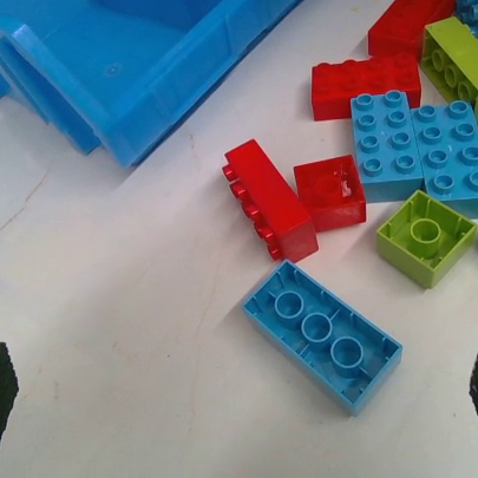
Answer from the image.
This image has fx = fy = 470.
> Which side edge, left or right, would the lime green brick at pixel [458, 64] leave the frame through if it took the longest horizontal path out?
left
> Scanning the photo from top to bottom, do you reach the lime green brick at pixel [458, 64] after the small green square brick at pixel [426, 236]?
no
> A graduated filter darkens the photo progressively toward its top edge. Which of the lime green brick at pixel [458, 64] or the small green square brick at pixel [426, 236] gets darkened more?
the lime green brick
